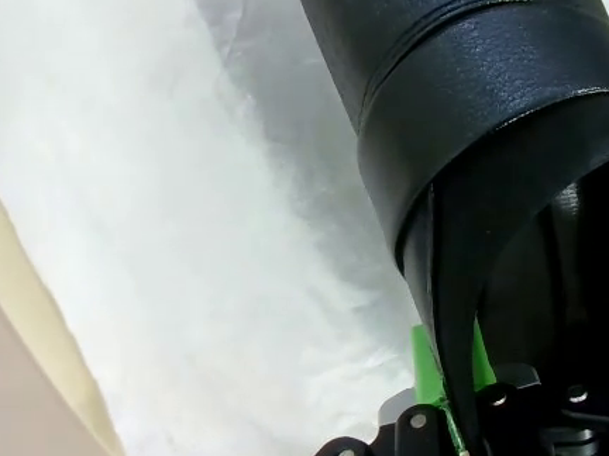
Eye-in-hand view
* **distance camera to pixel column 436, row 221:** 9.2 cm.
* **distance camera to pixel column 165, row 165:** 22.0 cm.
* **distance camera to pixel column 542, row 346:** 13.4 cm.
* **distance camera to pixel column 520, row 90:** 8.2 cm.
* **distance camera to pixel column 128, row 158:** 22.6 cm.
* **distance camera to pixel column 403, row 231:** 10.0 cm.
